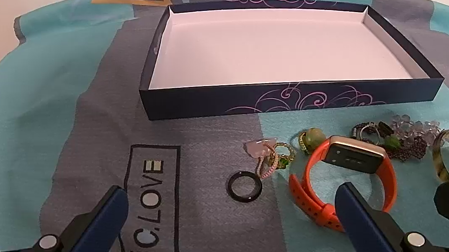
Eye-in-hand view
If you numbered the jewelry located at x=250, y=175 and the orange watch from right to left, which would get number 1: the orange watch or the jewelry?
the orange watch
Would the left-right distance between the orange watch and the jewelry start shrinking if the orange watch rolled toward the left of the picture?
yes
